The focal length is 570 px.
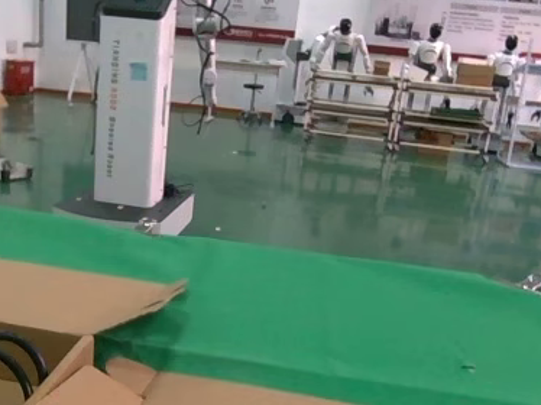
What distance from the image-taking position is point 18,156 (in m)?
4.558

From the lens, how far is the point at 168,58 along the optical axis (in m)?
2.604

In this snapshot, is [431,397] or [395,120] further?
[395,120]

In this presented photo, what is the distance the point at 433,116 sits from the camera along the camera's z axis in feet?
21.107

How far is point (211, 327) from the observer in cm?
55.5

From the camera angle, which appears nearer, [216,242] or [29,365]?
[29,365]

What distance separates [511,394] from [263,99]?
6.685m

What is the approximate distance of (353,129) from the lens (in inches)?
264.99

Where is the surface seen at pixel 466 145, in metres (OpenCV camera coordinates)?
(2.180, -0.634, 6.552)

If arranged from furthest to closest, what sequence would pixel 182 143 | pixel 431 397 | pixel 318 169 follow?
pixel 182 143 → pixel 318 169 → pixel 431 397

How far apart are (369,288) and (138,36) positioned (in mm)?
2050

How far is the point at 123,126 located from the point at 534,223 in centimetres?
309.2

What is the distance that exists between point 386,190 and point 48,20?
16.254 feet

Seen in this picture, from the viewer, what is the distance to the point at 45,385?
344 millimetres

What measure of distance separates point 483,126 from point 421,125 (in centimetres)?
63.8

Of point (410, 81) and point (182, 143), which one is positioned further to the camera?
point (410, 81)

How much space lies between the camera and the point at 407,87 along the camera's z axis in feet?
21.034

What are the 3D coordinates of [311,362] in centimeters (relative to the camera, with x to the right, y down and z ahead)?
(3.7, 14.6, 51.6)

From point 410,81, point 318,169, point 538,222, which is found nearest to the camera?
point 538,222

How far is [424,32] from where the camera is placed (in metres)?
6.676

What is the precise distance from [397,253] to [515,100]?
145.62 inches

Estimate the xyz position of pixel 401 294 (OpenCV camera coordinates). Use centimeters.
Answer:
(15.5, 11.0, 68.7)

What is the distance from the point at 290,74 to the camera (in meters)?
6.855
